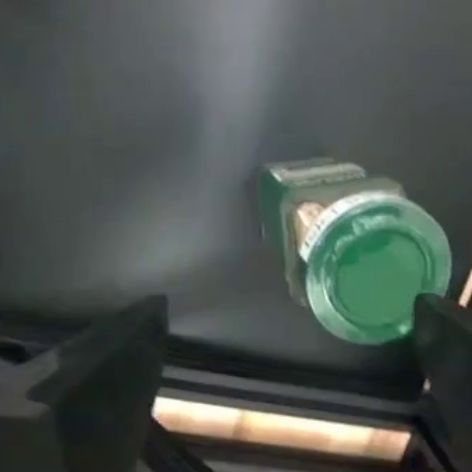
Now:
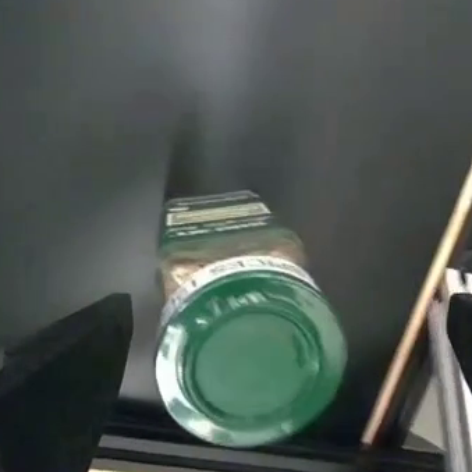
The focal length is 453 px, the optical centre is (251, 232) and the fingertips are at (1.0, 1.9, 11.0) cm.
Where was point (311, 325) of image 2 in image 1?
[425, 242]
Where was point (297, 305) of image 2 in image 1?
[415, 227]
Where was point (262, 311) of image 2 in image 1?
[390, 231]
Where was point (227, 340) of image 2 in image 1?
[362, 257]
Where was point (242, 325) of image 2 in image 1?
[374, 244]
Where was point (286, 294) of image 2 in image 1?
[407, 219]
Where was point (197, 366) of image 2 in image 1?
[338, 281]
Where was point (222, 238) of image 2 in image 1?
[332, 187]
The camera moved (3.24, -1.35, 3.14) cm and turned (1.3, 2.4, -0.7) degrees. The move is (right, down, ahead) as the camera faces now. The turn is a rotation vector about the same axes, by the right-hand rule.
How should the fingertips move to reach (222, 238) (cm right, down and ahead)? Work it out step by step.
Same point in image 1: (332, 187)
Lens distortion: small
Corrected for the turn = (332, 187) rotated by (-1.3, -2.4, 0.7) degrees = (313, 198)
Shift in x = 313 − 222 = 91 px
Pixels from centre = 313 − 251 = 62 px
Depth = (focal length × move right − pixels from centre × move ahead) / shift = (453 × 3.24 − 62 × 3.14) / 91 = (1467.72 − 194.68) / 91 = 1273.04 / 91 = 14.0 cm
Right of the camera = (x − centre x) × depth / focal length = (222 − 251) × 14.0 / 453 = -0.9 cm
Down from the camera = (y − centre y) × depth / focal length = (238 − 232) × 14.0 / 453 = 0.2 cm
Offset = (right, down, depth) − fingertips = (-0.9, 0.2, 14.0) − (1.0, 1.9, 11.0) = (-1.9, -1.7, 3.0) cm
Between the fingers? no
